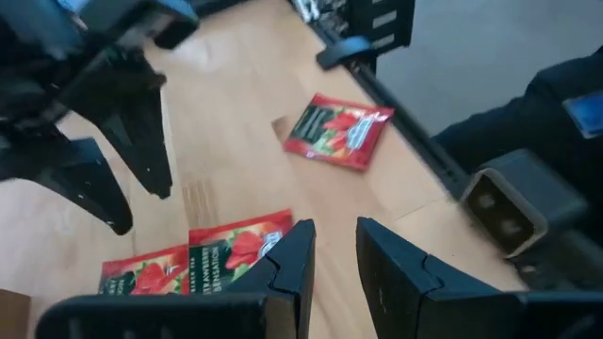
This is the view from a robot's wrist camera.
1. From the camera's viewpoint, is point (91,239) closer in than point (114,129)?
Nope
2. Along the viewing direction, how far away is point (366,254), in mm?
92 mm
3. Estimate the camera's range to point (198,238). Measure in mm.
222 mm
4. Where along the depth axis is point (70,232), counting from the camera, in mm?
259 mm
5. what depth is point (236,23) at
Measure in mm.
401 mm
6. Camera-to-point (203,140) range, in mm?
289 mm
7. Estimate the true distance between point (91,239) and point (203,140). Measure in mm.
123 mm
